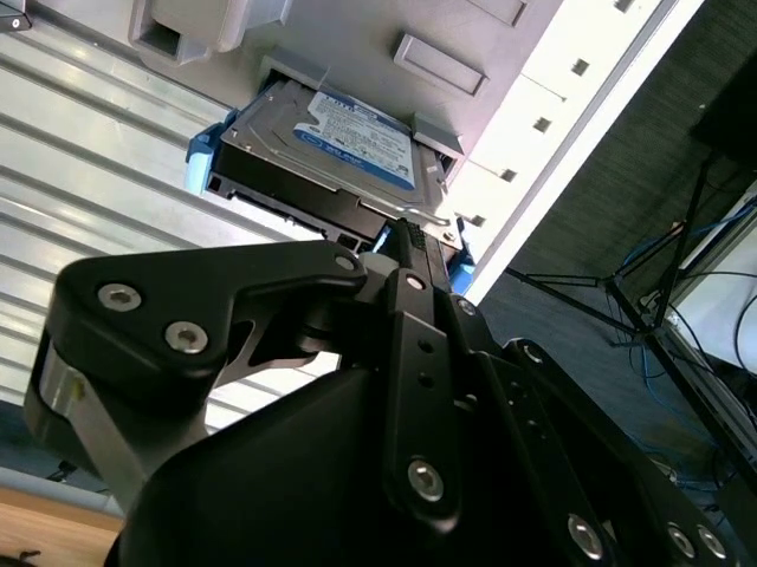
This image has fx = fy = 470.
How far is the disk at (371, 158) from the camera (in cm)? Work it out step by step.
Actual size ≈ 9.7 cm
Edge pixels: (251, 104), (446, 192)
Size in pixels = √((446 − 251)² + (192 − 104)²) = 214 px
Depth = focal length × actual size ÷ size in pixels = 470 × 9.7 ÷ 214 = 21.3 cm
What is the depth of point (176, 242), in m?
0.364
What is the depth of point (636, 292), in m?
1.311
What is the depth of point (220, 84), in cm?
29.6
